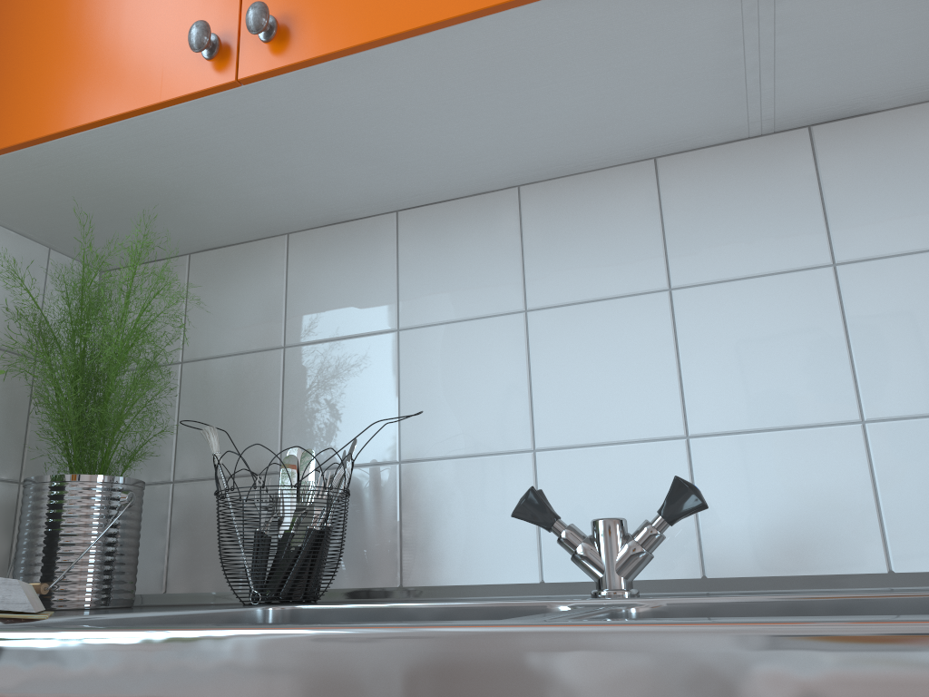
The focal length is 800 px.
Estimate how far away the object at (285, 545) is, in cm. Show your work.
Opposite edges: (312, 503), (267, 602)
Real span ≈ 13.7 cm
Apparent span = √((312 - 267)² + (602 - 503)²) = 109 px
Depth = focal length × real span / apparent span = 800 × 13.7 / 109 = 100.6 cm
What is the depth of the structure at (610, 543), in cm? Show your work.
Opposite edges: (515, 508), (708, 508)
Real span ≈ 20.1 cm
Apparent span = 708 - 515 = 193 px
Depth = focal length × real span / apparent span = 800 × 20.1 / 193 = 83.3 cm
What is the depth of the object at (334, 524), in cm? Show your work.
Opposite edges: (338, 455), (329, 586)
Real span ≈ 16.6 cm
Apparent span = √((338 - 329)² + (586 - 455)²) = 131 px
Depth = focal length × real span / apparent span = 800 × 16.6 / 131 = 101.4 cm
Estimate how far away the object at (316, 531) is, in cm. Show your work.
Opposite edges: (342, 465), (293, 601)
Real span ≈ 17.3 cm
Apparent span = √((342 - 293)² + (601 - 465)²) = 145 px
Depth = focal length × real span / apparent span = 800 × 17.3 / 145 = 95.4 cm
